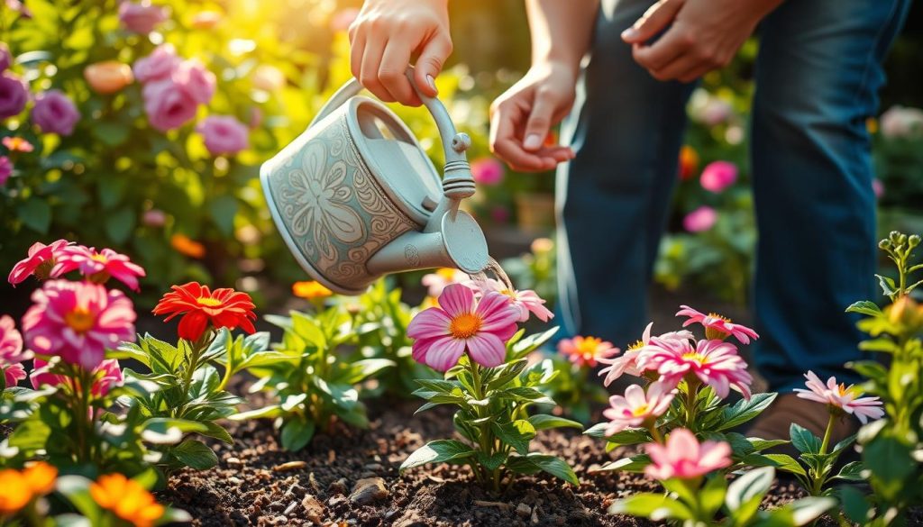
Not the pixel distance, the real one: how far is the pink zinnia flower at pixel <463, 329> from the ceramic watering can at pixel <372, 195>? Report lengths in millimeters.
~175 millimeters
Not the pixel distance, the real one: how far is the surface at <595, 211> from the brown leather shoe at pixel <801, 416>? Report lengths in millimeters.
~394 millimeters
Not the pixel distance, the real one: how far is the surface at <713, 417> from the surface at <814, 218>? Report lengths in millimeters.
~428 millimeters
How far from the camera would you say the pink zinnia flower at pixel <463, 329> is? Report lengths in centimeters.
~118.7 centimeters
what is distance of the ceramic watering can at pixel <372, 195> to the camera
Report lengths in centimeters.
~127.8 centimeters
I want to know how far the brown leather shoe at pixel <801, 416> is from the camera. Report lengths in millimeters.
~1480 millimeters
